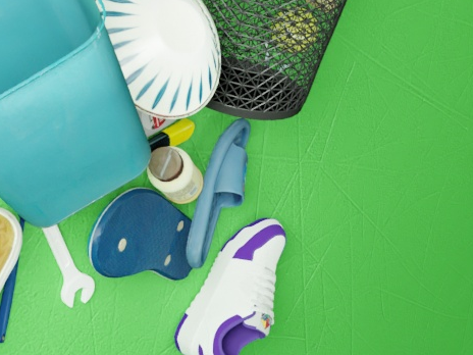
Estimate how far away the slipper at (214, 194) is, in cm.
127.1
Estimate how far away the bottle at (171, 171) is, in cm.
116.1
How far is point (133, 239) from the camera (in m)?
1.179
